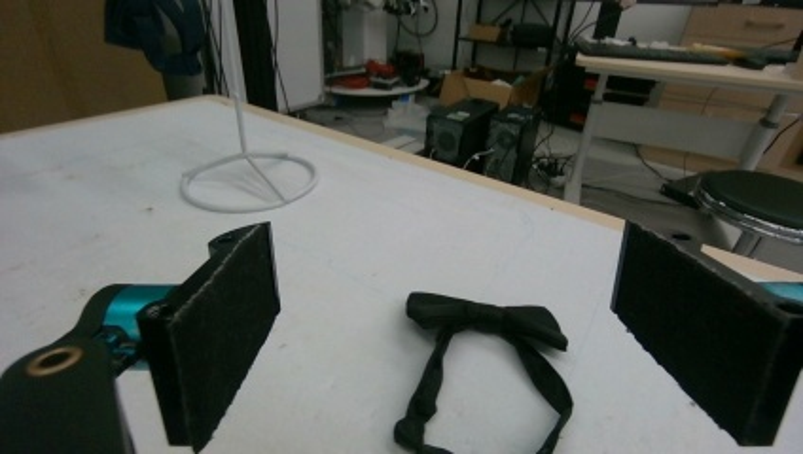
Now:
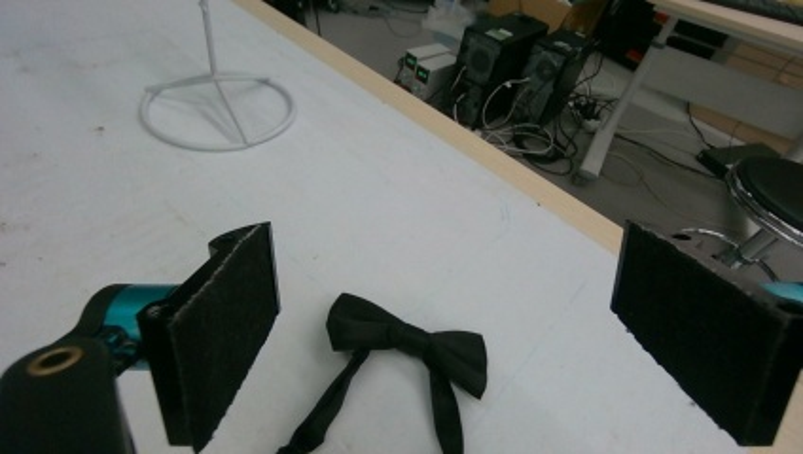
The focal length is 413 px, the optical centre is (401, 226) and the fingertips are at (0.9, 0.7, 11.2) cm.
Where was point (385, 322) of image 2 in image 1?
[460, 303]
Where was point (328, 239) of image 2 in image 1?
[380, 258]
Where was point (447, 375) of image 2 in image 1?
[529, 340]
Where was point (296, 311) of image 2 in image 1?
[372, 317]
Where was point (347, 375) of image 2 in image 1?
[438, 356]
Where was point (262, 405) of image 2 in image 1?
[368, 393]
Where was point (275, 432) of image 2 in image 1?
[388, 411]
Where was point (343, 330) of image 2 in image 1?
[425, 311]
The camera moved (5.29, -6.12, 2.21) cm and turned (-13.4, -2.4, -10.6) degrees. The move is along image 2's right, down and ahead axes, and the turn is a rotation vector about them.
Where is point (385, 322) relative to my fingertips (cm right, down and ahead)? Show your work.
Same point in image 1: (460, 303)
Lens distortion: small
Without the rotation = (460, 303) rotated by (13.4, 2.4, 10.6) degrees = (470, 217)
Shift in y = 217 - 322 = -105 px
Pixels from centre = 217 - 226 = -9 px
Depth = (focal length * move down - pixels from centre * move ahead) / shift = (413 * (-6.12) - (-9) * 2.21) / (-105) = (-2527.56 - (-19.89)) / (-105) = -2507.67 / (-105) = 23.9 cm
Right of the camera = (x - centre x) * depth / focal length = (385 - 401) * 23.9 / 413 = -0.9 cm
Down from the camera = (y - centre y) * depth / focal length = (322 - 226) * 23.9 / 413 = 5.6 cm
Offset = (right, down, depth) - fingertips = (-0.9, 5.6, 23.9) - (0.9, 0.7, 11.2) = (-1.8, 4.9, 12.7) cm
Between the fingers? no
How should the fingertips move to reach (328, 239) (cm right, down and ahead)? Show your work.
Same point in image 1: (380, 258)
Lens distortion: small
Without the rotation = (380, 258) rotated by (13.4, 2.4, 10.6) degrees = (401, 159)
Shift in y = 159 - 239 = -80 px
Pixels from centre = 159 - 226 = -67 px
Depth = (focal length * move down - pixels from centre * move ahead) / shift = (413 * (-6.12) - (-67) * 2.21) / (-80) = (-2527.56 - (-148.07)) / (-80) = -2379.49 / (-80) = 29.7 cm
Right of the camera = (x - centre x) * depth / focal length = (328 - 401) * 29.7 / 413 = -5.2 cm
Down from the camera = (y - centre y) * depth / focal length = (239 - 226) * 29.7 / 413 = 0.9 cm
Offset = (right, down, depth) - fingertips = (-5.2, 0.9, 29.7) - (0.9, 0.7, 11.2) = (-6.1, 0.2, 18.5) cm
Between the fingers? no
